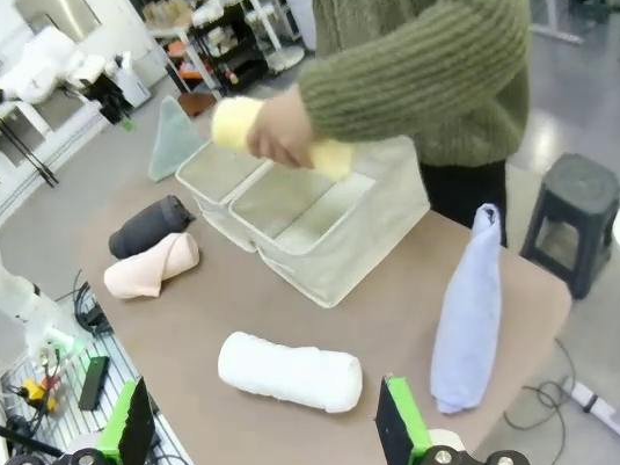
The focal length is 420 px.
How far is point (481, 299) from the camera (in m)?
0.463
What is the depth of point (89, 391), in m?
1.000
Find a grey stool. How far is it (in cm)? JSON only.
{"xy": [581, 191], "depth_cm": 107.0}
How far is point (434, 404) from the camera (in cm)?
52.8
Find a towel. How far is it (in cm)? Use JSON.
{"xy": [465, 351], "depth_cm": 48.0}
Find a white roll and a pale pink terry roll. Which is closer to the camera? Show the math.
White roll: pixel (313, 377), depth: about 55.3 cm
Pale pink terry roll: pixel (135, 276), depth: about 86.4 cm
Depths: 55.3 < 86.4
Closer to the camera: white roll
